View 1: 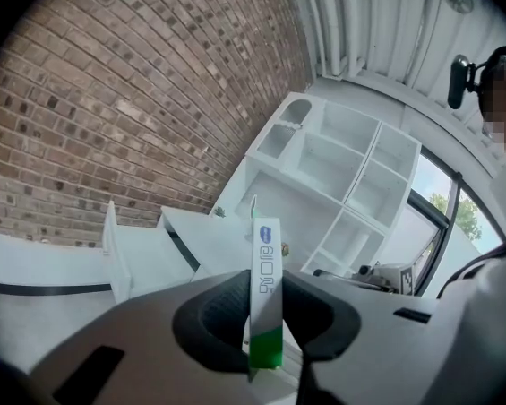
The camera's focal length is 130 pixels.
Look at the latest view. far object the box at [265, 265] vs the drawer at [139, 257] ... the drawer
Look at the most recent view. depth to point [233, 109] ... 78.6 centimeters
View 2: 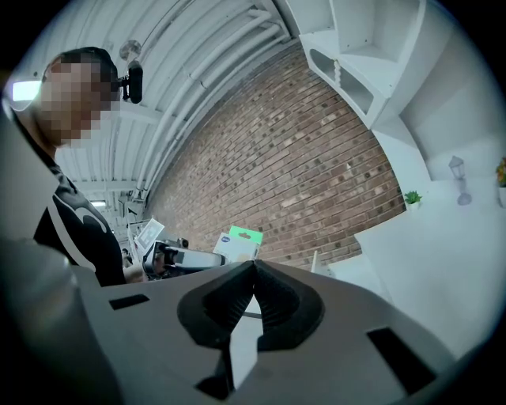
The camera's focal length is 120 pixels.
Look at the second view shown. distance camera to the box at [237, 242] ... 18.5 centimeters
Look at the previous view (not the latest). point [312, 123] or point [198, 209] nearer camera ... point [312, 123]
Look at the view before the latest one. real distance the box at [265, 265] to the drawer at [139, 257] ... 61.1 centimeters
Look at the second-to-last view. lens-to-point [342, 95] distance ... 104.8 centimeters
